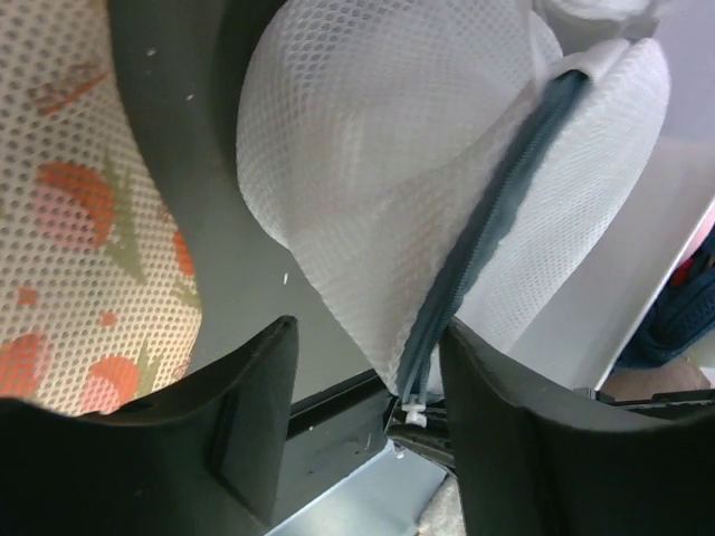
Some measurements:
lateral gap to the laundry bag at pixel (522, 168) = Right 0.040 meters
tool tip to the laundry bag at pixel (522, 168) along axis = 0.011 meters
